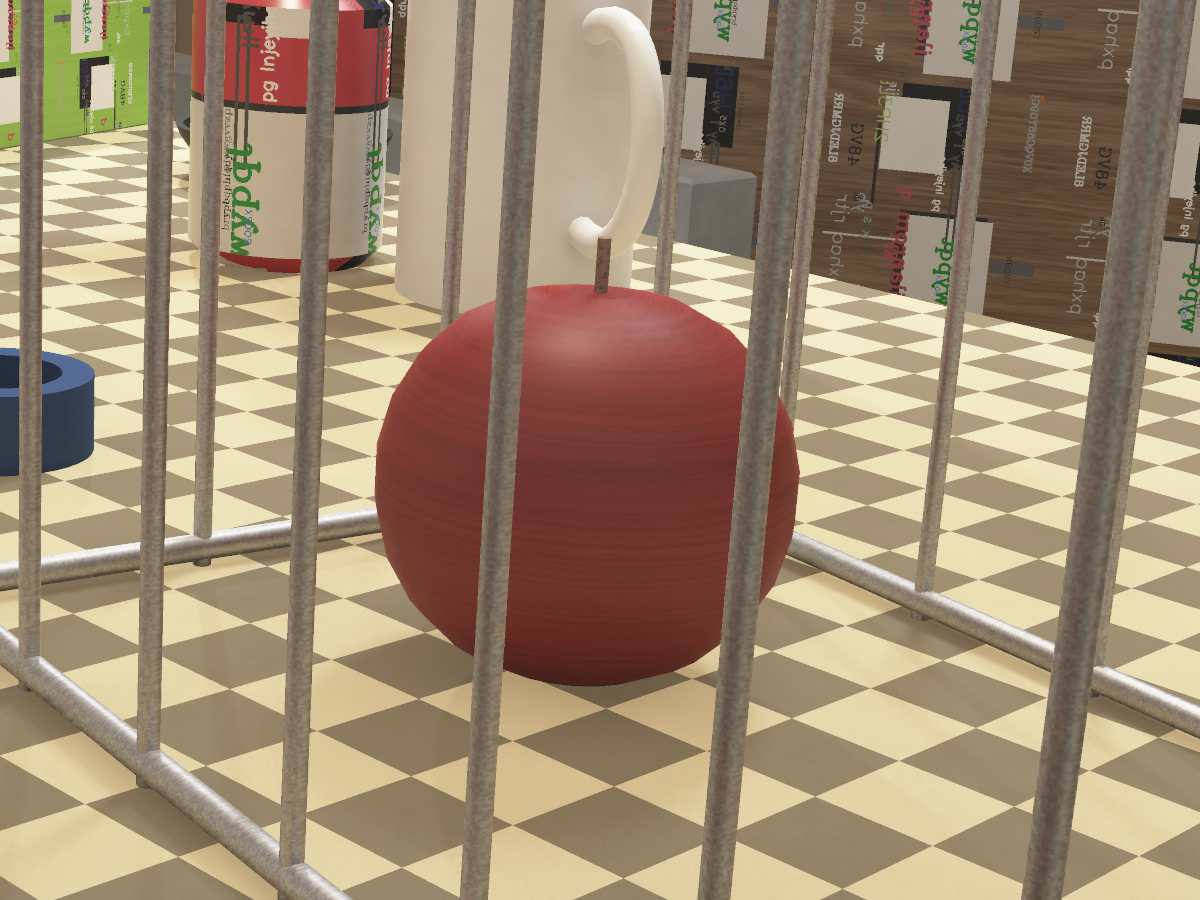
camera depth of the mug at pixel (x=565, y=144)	723 millimeters
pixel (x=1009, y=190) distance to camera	3009 millimeters
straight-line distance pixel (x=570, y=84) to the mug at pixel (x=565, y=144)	19 millimeters
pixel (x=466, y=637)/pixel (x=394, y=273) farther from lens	pixel (x=394, y=273)
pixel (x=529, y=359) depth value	412 millimeters
